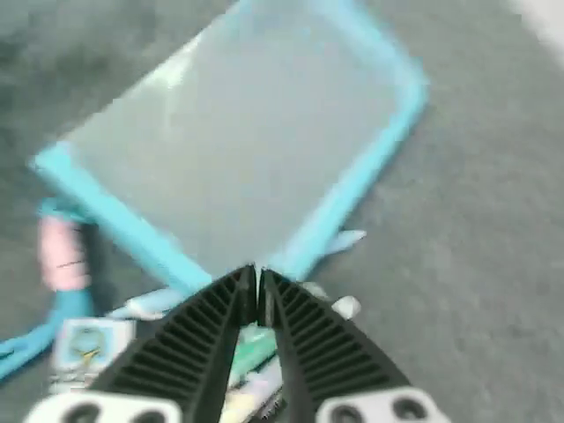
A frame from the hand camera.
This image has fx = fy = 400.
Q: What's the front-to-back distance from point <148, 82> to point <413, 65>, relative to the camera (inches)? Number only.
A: 2.8
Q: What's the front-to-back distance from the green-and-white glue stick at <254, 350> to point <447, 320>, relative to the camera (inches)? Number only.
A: 2.1
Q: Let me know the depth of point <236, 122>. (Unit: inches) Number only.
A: 9.1
